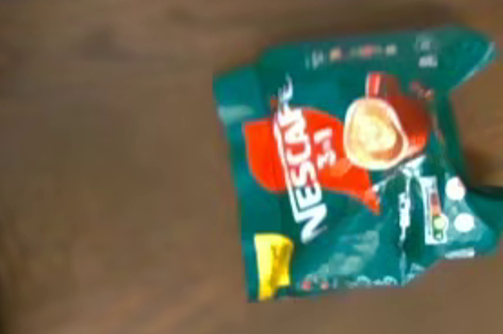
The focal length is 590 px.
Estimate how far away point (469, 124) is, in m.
0.534
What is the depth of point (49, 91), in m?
0.507
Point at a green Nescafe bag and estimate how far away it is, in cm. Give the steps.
Pixel: (362, 206)
Edges: (349, 38), (390, 283)
Apparent span = √((390 - 349)² + (283 - 38)²) = 248 px
Real span ≈ 18.9 cm
Depth = focal length · real span / apparent span = 590 · 18.9 / 248 = 45.0 cm
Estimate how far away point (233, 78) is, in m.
0.502
